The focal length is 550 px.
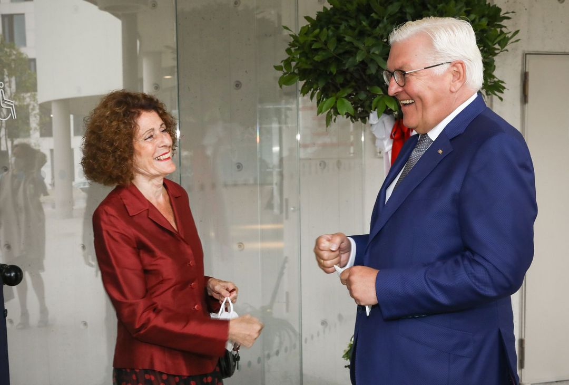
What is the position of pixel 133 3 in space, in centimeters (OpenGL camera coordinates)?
(-93, 116, -338)

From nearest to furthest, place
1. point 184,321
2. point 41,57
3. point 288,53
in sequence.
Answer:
point 184,321 → point 288,53 → point 41,57

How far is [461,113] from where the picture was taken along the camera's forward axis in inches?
60.9

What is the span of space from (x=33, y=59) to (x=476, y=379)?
10.0 feet

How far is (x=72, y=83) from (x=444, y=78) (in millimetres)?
2525

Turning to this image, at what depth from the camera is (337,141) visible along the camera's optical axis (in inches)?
143

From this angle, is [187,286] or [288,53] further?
[288,53]

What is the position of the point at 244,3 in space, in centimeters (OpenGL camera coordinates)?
(-25, 118, -342)

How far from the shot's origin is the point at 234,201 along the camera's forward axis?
3492 millimetres

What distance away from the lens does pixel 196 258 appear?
81.3 inches

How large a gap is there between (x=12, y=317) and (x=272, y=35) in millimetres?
2383

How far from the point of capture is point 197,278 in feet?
6.62

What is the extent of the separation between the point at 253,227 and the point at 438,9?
5.96ft

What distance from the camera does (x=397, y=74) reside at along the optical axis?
1.63m

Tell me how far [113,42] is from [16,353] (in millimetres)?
2004

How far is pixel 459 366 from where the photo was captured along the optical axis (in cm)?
146

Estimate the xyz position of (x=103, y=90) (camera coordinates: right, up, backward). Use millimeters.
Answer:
(-1109, 621, -3355)

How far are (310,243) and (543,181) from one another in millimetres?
1731

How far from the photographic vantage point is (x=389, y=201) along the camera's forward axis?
5.12 feet

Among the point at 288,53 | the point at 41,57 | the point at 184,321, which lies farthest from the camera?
the point at 41,57

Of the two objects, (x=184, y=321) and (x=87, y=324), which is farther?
(x=87, y=324)

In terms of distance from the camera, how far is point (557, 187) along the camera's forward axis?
3.89 m

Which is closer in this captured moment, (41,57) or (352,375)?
(352,375)
